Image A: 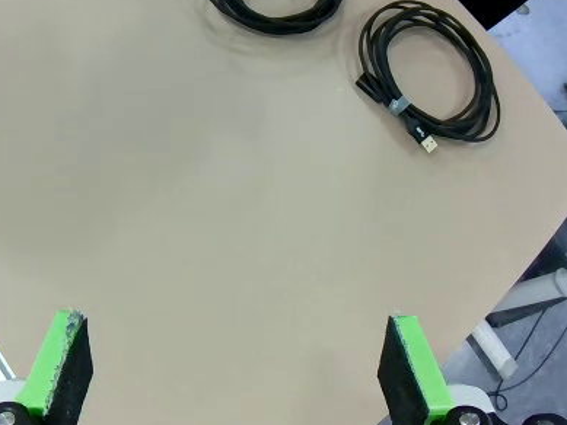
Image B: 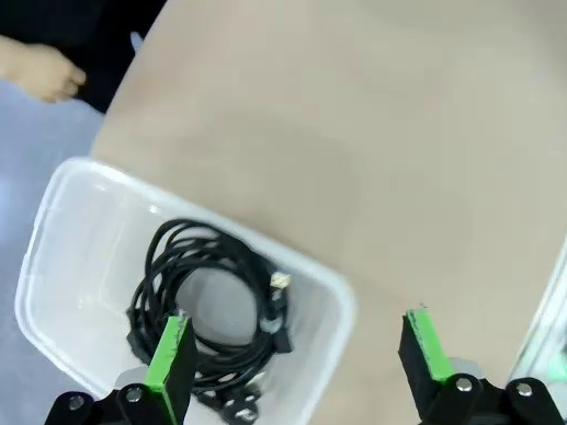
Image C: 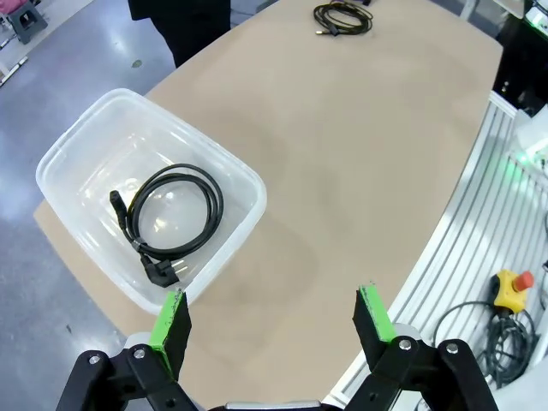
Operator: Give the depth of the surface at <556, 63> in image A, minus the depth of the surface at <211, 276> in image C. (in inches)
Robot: 57.4
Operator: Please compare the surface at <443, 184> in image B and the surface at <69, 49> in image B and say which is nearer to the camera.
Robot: surface at <443, 184> in image B
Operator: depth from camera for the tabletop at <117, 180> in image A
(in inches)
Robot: 16.8
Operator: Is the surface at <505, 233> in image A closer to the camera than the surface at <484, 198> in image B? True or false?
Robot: false
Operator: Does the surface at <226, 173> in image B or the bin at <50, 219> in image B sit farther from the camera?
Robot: surface at <226, 173> in image B
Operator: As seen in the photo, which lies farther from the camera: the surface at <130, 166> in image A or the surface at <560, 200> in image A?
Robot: surface at <560, 200> in image A
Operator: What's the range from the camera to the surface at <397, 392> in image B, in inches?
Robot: 16.2
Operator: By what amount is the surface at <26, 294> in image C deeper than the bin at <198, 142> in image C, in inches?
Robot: 33.6
